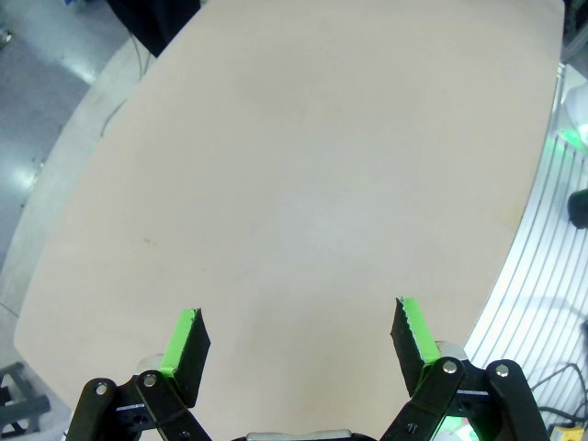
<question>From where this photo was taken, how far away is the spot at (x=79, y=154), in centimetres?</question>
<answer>about 146.1 centimetres</answer>
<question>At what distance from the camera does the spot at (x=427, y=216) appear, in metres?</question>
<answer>about 0.413 metres</answer>
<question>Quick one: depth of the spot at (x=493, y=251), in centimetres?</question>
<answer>about 40.2 centimetres</answer>
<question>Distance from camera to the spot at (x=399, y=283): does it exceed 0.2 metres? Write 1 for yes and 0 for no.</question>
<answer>1</answer>
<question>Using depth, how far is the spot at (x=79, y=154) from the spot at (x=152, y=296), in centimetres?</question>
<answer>about 146.9 centimetres</answer>
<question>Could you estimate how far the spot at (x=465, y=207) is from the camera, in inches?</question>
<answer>about 16.2 inches</answer>
